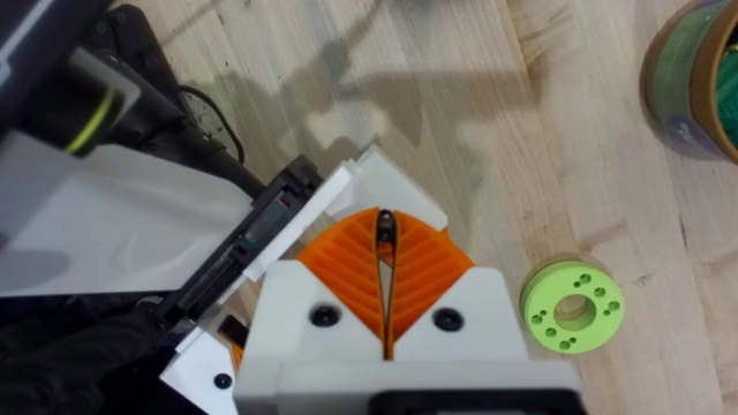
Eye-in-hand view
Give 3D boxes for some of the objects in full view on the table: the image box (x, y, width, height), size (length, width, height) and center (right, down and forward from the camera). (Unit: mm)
1. lime green ring: [520, 261, 105, 93], [91, 86, 20], [187, 92, 395] mm

